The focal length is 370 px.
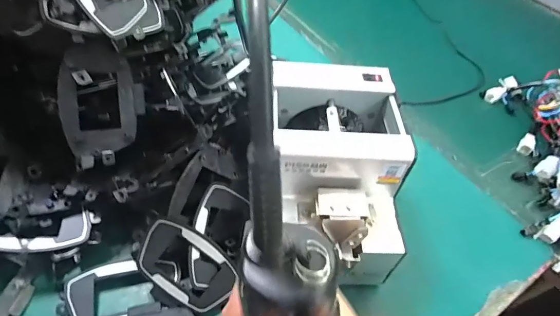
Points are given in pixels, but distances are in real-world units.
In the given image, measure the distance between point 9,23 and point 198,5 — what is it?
0.603ft

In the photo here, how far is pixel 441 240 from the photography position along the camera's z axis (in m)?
0.449

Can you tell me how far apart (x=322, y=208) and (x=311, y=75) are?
138mm

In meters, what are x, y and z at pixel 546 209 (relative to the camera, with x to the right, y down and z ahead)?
(0.345, 0.067, 0.481)

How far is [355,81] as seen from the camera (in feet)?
1.224

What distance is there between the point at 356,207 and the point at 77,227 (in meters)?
0.264

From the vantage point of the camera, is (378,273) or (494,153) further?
(494,153)

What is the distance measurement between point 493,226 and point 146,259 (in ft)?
1.309

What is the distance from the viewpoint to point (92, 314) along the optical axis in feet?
1.129

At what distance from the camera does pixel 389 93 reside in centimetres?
36.7

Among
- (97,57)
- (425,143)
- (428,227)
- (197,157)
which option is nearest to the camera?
(97,57)

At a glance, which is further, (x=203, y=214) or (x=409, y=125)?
(x=409, y=125)

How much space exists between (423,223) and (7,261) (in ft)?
1.475

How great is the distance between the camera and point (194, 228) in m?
0.366

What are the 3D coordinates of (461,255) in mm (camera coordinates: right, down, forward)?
(215, 115, 442)

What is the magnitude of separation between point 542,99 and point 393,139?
44.2cm

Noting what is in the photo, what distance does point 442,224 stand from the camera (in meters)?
0.455

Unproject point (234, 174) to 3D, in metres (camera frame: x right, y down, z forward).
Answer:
(-0.049, 0.018, 0.399)

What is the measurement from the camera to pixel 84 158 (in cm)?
32.6

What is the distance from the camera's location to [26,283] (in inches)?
14.12

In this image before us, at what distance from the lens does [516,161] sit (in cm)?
52.5

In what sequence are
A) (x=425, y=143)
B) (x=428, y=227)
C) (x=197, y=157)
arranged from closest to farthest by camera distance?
(x=197, y=157) < (x=428, y=227) < (x=425, y=143)
